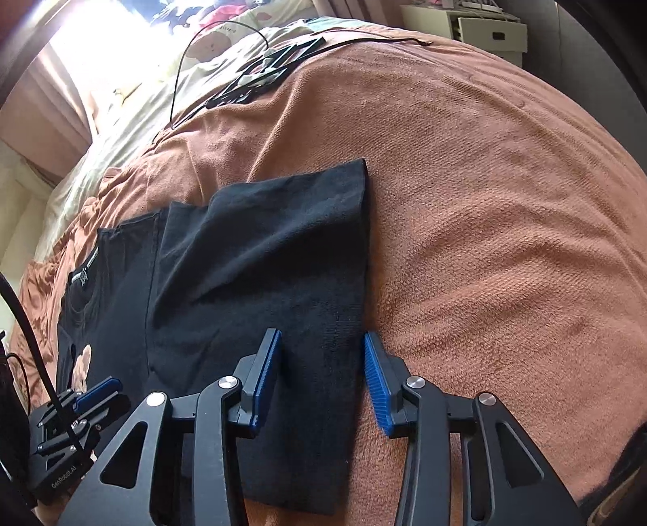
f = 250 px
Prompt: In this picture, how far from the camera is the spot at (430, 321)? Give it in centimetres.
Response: about 11.2 cm

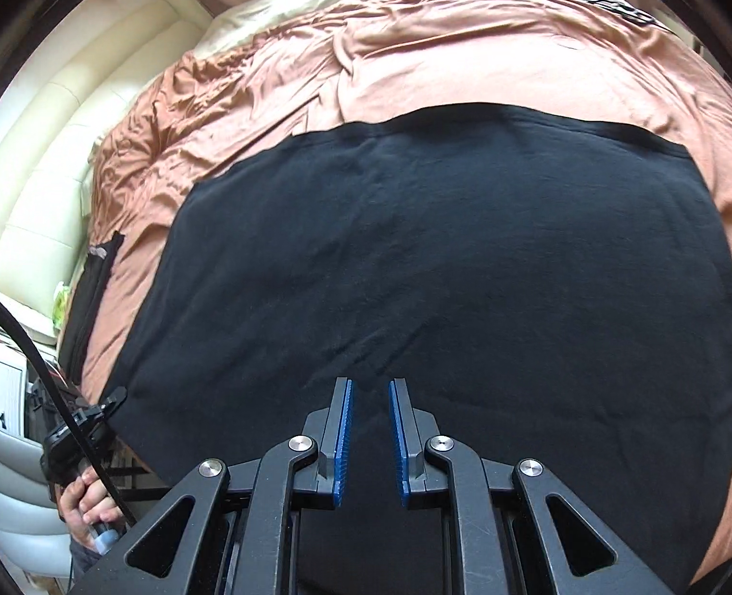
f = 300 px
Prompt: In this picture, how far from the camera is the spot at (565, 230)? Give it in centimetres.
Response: about 19.8 cm

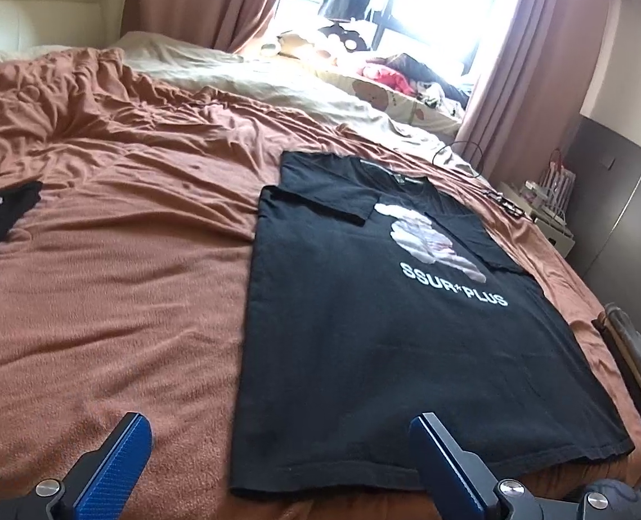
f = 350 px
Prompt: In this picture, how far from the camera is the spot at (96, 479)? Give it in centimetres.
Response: about 5.9 cm

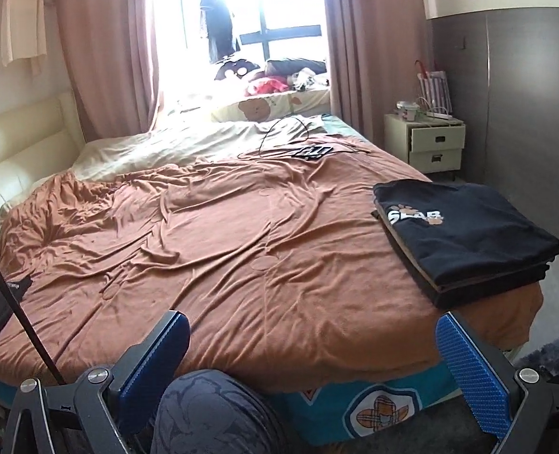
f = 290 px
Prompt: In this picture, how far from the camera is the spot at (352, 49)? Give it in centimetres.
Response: about 173.4 cm

